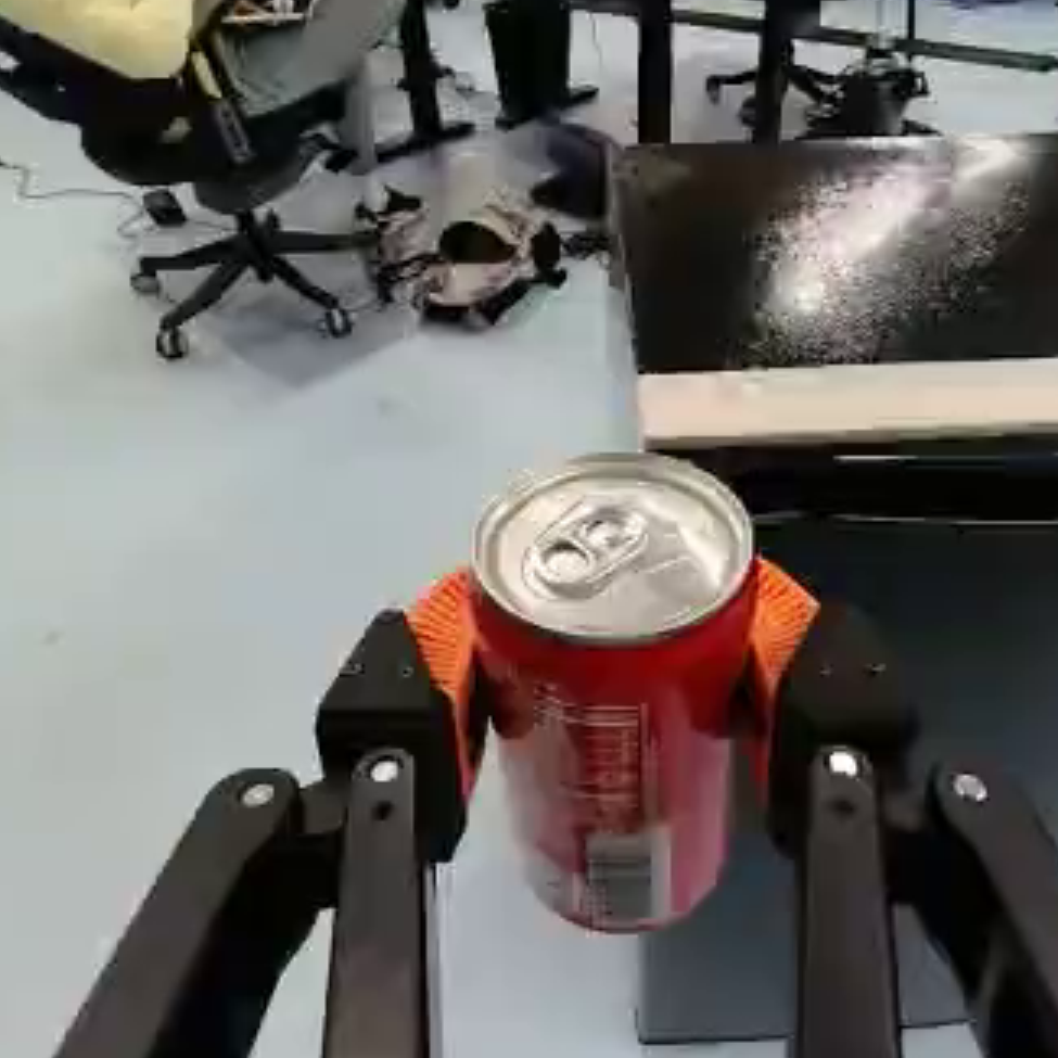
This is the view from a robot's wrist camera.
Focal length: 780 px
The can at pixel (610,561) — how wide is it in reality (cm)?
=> 4.6 cm
